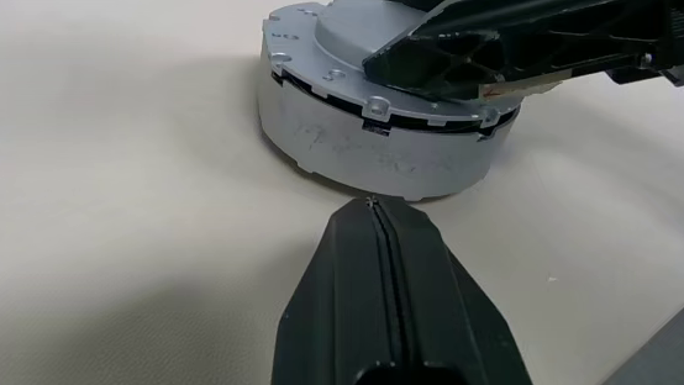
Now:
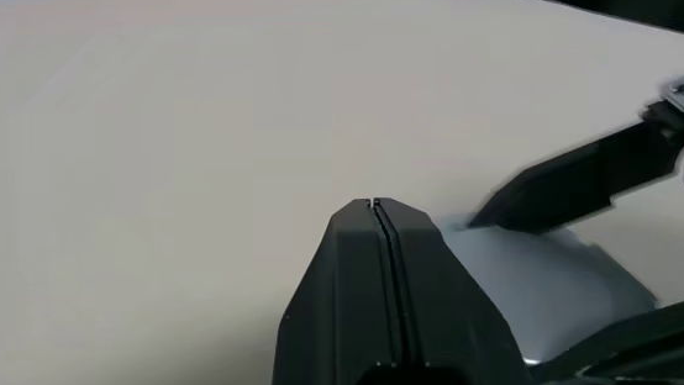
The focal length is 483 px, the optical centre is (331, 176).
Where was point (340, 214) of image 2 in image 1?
on the gripper
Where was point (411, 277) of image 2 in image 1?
on the gripper
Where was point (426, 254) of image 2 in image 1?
on the gripper
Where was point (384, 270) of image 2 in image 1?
on the gripper
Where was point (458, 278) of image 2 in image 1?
on the gripper
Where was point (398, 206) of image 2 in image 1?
on the gripper
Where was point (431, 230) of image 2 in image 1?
on the gripper
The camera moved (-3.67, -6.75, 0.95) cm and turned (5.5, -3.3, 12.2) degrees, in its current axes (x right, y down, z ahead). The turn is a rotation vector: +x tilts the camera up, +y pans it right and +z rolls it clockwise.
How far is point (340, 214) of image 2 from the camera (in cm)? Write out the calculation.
Match in image 1: it moves with the camera, so can't triangulate
Depth by eye ~ 8.6 cm
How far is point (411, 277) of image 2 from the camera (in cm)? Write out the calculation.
Match in image 1: it moves with the camera, so can't triangulate
Depth by eye ~ 6.7 cm
